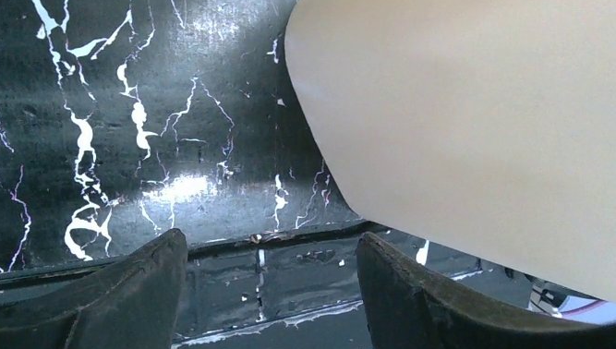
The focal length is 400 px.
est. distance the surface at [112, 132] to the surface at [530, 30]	218 millimeters
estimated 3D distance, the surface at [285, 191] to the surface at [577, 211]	184 millimeters
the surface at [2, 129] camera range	208 millimeters
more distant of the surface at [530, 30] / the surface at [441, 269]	the surface at [441, 269]
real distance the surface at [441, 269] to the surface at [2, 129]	382 millimeters
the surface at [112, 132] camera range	236 millimeters
